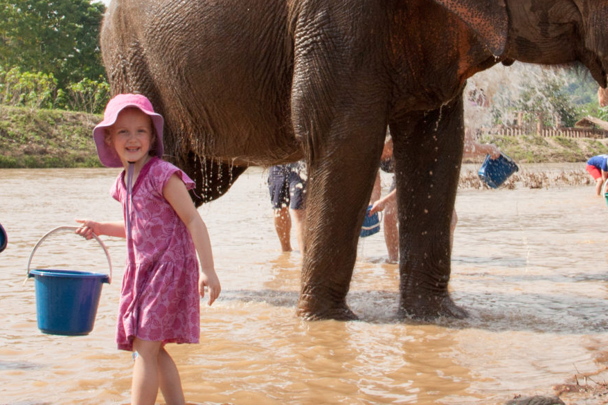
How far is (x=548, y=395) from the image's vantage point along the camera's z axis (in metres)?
4.52

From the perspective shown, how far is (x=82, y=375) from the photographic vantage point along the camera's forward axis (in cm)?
497

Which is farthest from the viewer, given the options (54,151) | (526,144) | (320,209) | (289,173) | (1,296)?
(526,144)

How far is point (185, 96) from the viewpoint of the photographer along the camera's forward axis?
6.57 m

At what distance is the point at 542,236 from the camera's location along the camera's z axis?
1240 centimetres

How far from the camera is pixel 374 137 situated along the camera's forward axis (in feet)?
19.2

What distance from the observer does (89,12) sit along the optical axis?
55.7m

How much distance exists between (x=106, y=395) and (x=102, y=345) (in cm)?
117

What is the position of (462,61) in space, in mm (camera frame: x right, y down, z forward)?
(947, -840, 5886)

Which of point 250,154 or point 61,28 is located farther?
point 61,28

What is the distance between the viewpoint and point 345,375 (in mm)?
4958

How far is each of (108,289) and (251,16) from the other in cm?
305

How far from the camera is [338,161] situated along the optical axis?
5804mm

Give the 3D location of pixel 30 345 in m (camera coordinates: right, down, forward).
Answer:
(-1.55, 0.80, 5.68)

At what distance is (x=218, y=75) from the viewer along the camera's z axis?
6373 millimetres

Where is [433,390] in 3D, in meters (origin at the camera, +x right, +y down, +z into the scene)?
(0.59, 0.85, 4.67)

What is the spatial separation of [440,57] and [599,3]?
951mm

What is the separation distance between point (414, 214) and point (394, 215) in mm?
3782

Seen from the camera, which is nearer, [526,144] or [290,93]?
[290,93]

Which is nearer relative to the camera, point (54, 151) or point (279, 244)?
point (279, 244)

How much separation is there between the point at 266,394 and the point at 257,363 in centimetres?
62

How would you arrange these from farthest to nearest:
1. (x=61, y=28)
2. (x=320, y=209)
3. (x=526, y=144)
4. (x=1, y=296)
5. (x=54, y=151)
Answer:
(x=61, y=28) → (x=526, y=144) → (x=54, y=151) → (x=1, y=296) → (x=320, y=209)

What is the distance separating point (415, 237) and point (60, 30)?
51.0 meters
